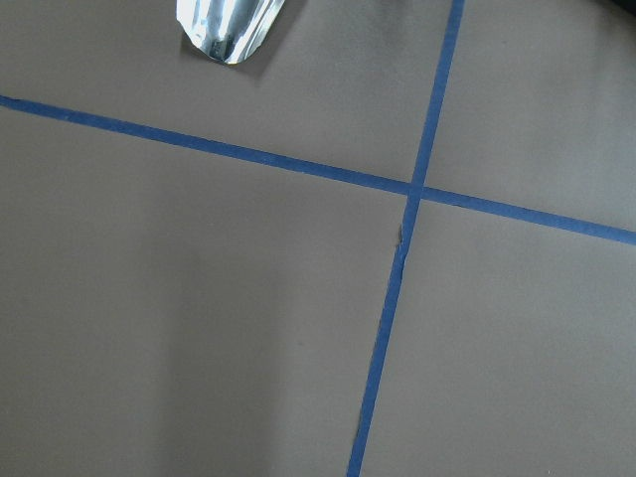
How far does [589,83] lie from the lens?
365 millimetres

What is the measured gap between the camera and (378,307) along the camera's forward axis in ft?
1.198

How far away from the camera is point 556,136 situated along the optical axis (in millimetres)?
365

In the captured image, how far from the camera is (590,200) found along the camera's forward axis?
364 mm

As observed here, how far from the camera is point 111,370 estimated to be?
367 millimetres

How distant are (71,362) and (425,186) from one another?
0.317 meters

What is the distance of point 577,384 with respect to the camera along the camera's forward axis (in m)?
0.363

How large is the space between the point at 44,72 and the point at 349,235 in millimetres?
280

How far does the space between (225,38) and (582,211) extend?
1.026ft

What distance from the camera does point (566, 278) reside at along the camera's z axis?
1.193 feet

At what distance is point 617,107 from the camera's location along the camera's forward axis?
14.35 inches

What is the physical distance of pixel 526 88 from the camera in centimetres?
36.6

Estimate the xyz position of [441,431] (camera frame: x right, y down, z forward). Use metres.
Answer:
(0.097, 0.154, 0.363)

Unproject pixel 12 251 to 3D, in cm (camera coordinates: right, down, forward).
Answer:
(-24.8, 1.2, 37.0)

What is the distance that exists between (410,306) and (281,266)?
4.23 inches

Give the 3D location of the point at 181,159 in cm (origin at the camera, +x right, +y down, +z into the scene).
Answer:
(-11.1, -6.2, 36.9)

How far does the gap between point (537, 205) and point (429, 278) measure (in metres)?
0.103

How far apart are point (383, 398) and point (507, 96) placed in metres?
0.260
